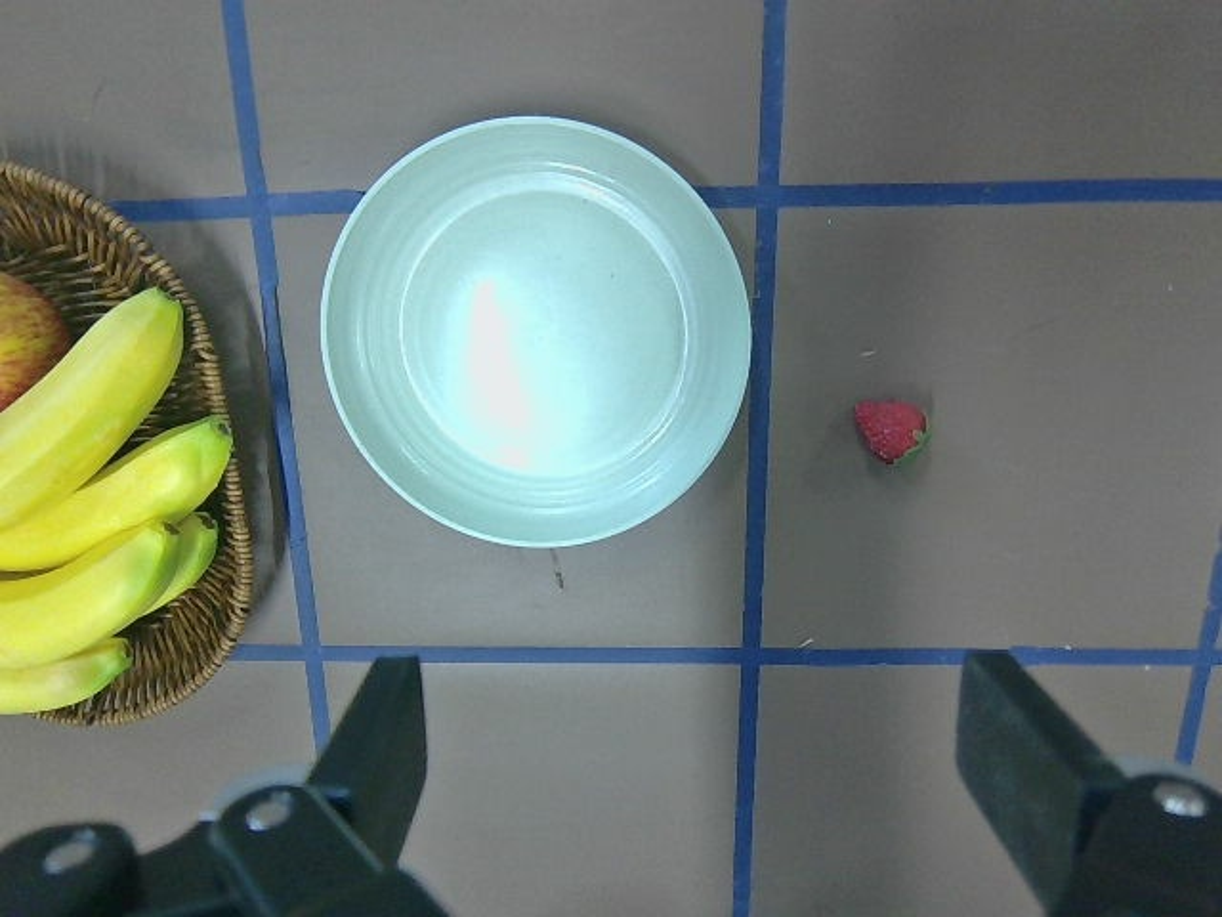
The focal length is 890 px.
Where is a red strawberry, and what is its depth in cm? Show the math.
Pixel: (892, 428)
Endpoints: (862, 432), (927, 432)
Apparent span = 927 - 862 = 65 px
Real span ≈ 3.0 cm
Distance = focal length × real span / apparent span = 890 × 3.0 / 65 = 41.1 cm
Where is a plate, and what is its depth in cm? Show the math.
Pixel: (537, 319)
Endpoints: (321, 331), (749, 331)
Apparent span = 749 - 321 = 428 px
Real span ≈ 19.7 cm
Distance = focal length × real span / apparent span = 890 × 19.7 / 428 = 41.0 cm
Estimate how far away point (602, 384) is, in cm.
43.4
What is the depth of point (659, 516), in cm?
46.0
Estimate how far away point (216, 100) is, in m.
0.409
